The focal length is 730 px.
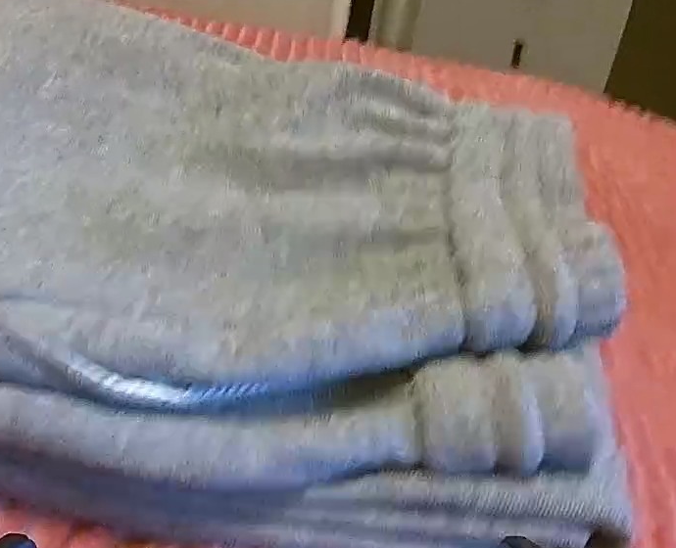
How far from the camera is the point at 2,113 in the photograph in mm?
290

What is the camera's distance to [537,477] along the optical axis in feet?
0.721

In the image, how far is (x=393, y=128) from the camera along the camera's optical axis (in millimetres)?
317

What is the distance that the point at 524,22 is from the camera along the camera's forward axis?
1.349 meters

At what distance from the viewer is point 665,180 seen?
498 mm

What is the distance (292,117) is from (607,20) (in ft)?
4.057

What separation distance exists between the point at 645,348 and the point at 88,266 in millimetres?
244

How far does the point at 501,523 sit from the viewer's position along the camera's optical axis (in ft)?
0.695

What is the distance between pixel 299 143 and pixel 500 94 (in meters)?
0.307

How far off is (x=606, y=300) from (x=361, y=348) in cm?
8.8

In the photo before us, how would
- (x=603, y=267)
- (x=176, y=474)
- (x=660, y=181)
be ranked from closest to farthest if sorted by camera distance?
(x=176, y=474) < (x=603, y=267) < (x=660, y=181)

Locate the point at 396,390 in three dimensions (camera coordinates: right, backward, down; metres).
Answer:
(0.019, -0.231, 0.037)

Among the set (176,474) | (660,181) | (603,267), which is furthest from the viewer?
(660,181)

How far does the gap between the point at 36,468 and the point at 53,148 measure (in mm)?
145

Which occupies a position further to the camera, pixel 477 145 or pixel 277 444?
pixel 477 145

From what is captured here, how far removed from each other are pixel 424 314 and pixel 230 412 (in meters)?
0.067

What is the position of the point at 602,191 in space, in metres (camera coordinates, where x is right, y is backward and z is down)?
(0.170, -0.451, -0.057)

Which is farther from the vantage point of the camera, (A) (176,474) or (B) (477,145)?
(B) (477,145)

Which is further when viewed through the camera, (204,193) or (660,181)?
(660,181)

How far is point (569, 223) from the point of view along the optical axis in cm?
27.2

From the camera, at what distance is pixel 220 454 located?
0.204 m

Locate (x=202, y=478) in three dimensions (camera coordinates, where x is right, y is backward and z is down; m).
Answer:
(-0.038, -0.201, 0.058)

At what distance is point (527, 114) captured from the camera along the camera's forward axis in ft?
1.088
